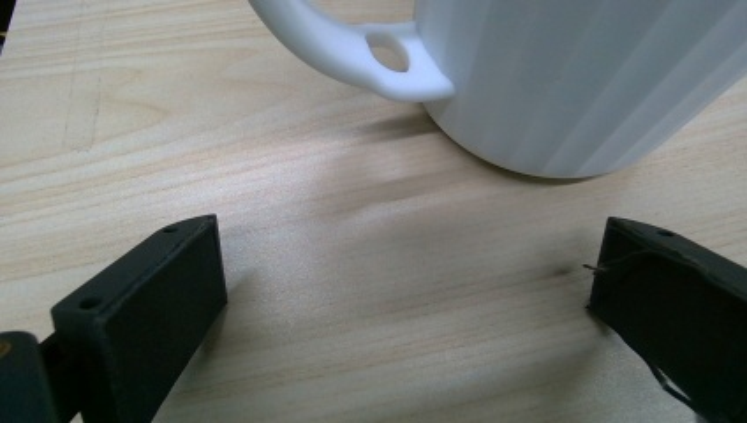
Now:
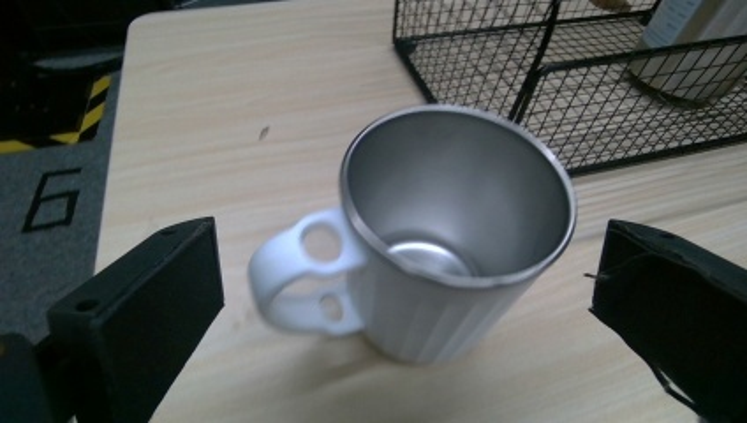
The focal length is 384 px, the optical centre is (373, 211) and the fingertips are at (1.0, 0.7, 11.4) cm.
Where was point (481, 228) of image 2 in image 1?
out of view
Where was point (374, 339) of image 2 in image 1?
[462, 137]
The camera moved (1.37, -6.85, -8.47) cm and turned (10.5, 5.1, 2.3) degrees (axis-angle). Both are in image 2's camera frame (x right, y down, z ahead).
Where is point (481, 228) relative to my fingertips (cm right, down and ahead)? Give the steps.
Match in image 1: out of view, so can't triangulate
Depth ≈ 19.8 cm
Right of the camera = (x − centre x) × depth / focal length = (481 − 373) × 19.8 / 384 = 5.6 cm
Down from the camera = (y − centre y) × depth / focal length = (228 − 211) × 19.8 / 384 = 0.9 cm
From the fingertips = (right, down, depth) − fingertips = (5.6, 0.9, 19.8) − (1.0, 0.7, 11.4) = (4.6, 0.2, 8.4) cm
Is that point where the fingertips would close? no
